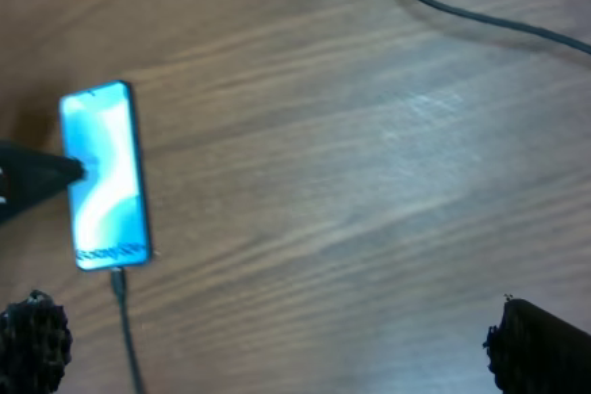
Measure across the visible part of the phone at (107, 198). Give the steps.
Real size ≈ 15.7 cm
Edges: (96, 87), (114, 266)
Apparent size = √((114 − 96)² + (266 − 87)²) = 180 px
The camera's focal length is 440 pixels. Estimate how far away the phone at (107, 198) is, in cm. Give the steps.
Distance = focal length × real size ÷ apparent size = 440 × 15.7 ÷ 180 = 38.4 cm
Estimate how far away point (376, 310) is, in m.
0.311
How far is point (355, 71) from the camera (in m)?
0.326
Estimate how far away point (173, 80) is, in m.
0.374
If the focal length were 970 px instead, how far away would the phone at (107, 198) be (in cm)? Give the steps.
Distance = focal length × real size ÷ apparent size = 970 × 15.7 ÷ 180 = 84.6 cm
